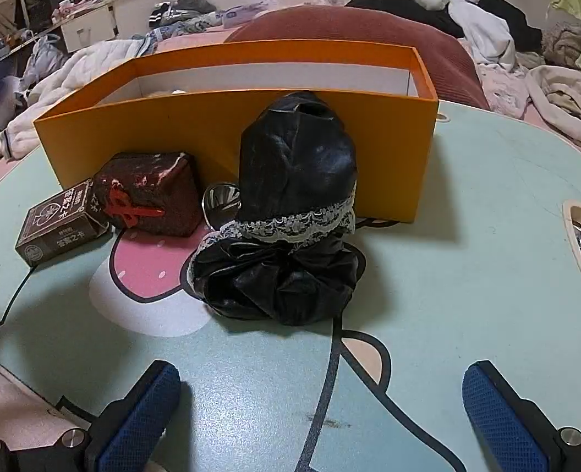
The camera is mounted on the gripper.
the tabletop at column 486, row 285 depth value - 4.9 inches
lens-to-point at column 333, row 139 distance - 4.2 inches
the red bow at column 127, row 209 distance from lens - 6.2 inches
